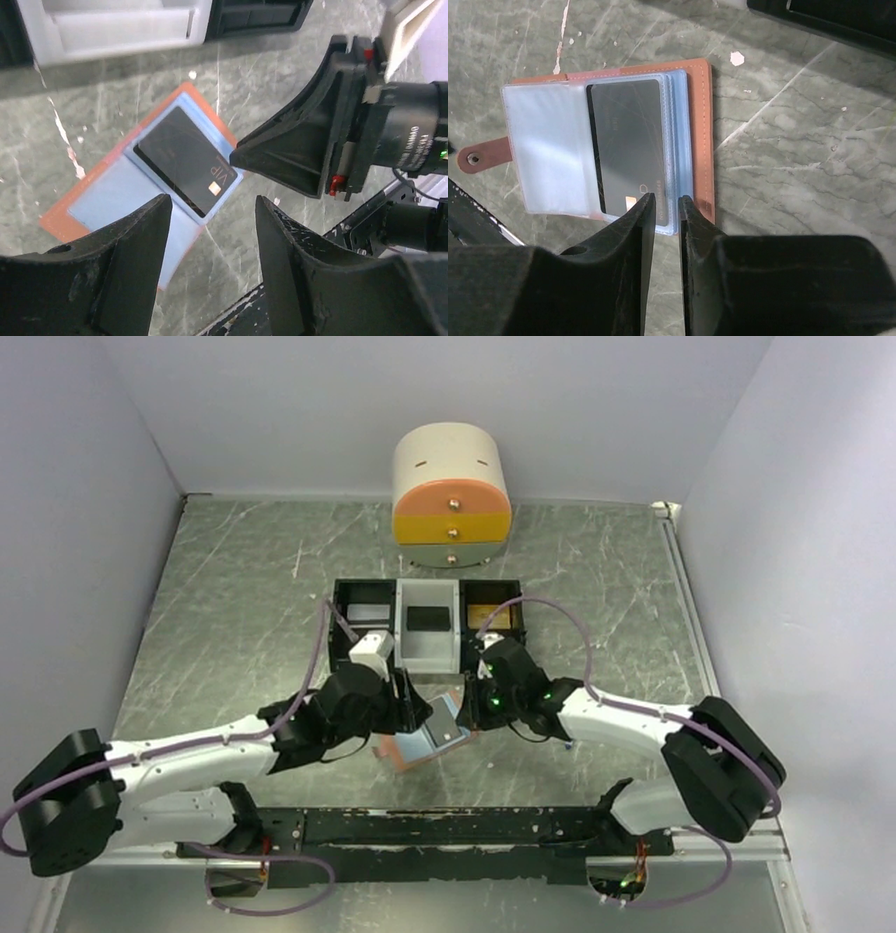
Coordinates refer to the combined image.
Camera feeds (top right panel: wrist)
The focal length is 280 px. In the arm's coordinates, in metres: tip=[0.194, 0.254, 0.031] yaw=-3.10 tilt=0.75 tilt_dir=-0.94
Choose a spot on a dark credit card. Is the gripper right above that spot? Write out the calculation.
Dark credit card: pixel (631, 147)
Going straight down, the gripper lands at: (682, 189)
Error right in the image: about -0.032 m
Error up in the image: about 0.022 m
Image right, in the arm's axes = (cos(yaw), sin(yaw)) = (cos(-3.10), sin(-3.10)) = (-0.999, -0.042)
Image up, in the arm's axes = (-sin(yaw), cos(yaw)) = (0.042, -0.999)
Move = error right * image right + error up * image up = -0.032 * (-0.999, -0.042) + 0.022 * (0.042, -0.999) = (0.033, -0.021) m
Goal = tip + move = (0.194, 0.254) + (0.033, -0.021) = (0.227, 0.233) m
Length of the move = sqrt(0.033^2 + (-0.021)^2) = 0.039 m
Lined up (within 0.02 m)? 0.039 >= 0.02, so no
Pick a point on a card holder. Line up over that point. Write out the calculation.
Card holder: pixel (700, 133)
Going straight down, the gripper lands at: (682, 189)
Error right in the image: about 0.008 m
Error up in the image: about 0.033 m
Image right, in the arm's axes = (cos(yaw), sin(yaw)) = (cos(-3.10), sin(-3.10)) = (-0.999, -0.042)
Image up, in the arm's axes = (-sin(yaw), cos(yaw)) = (0.042, -0.999)
Move = error right * image right + error up * image up = 0.008 * (-0.999, -0.042) + 0.033 * (0.042, -0.999) = (-0.007, -0.033) m
Goal = tip + move = (0.194, 0.254) + (-0.007, -0.033) = (0.187, 0.221) m
Length of the move = sqrt((-0.007)^2 + (-0.033)^2) = 0.034 m
Already lined up (within 0.02 m)? 0.034 >= 0.02, so no
